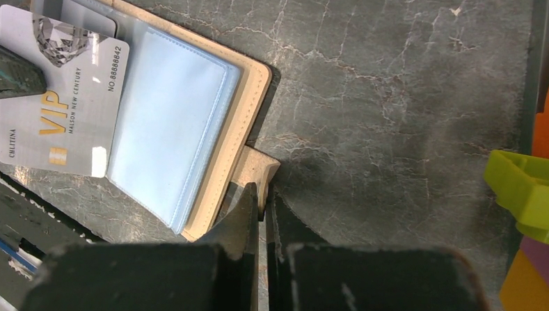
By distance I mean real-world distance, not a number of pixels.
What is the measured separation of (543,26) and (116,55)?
18.0 centimetres

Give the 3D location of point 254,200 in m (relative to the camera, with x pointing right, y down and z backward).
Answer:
(-0.008, 0.017, -0.118)

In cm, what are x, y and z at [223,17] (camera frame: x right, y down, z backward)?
(-2.5, -6.6, -14.3)

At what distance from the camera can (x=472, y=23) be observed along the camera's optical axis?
112 mm

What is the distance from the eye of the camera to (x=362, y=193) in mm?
139

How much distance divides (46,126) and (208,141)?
0.09 m

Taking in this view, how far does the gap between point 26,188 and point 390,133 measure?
0.865 ft

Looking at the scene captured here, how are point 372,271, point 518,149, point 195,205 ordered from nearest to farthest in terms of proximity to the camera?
point 372,271 < point 518,149 < point 195,205

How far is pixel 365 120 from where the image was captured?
131 mm

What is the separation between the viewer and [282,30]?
0.444 feet

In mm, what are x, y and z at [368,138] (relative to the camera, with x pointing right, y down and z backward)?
(41, -8, -133)

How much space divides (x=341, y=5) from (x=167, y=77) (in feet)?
0.29

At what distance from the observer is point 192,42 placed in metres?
0.15

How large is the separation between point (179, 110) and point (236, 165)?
40mm

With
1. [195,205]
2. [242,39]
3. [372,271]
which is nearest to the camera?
[372,271]

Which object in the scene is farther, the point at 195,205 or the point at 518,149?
the point at 195,205

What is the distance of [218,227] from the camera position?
91 millimetres

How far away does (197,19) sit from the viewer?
148 millimetres

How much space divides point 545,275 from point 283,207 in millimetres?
75

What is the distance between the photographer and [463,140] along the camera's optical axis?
0.396 ft

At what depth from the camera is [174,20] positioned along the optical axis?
0.15 metres

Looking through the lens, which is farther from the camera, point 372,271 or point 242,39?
point 242,39

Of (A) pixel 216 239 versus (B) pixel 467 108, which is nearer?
(A) pixel 216 239
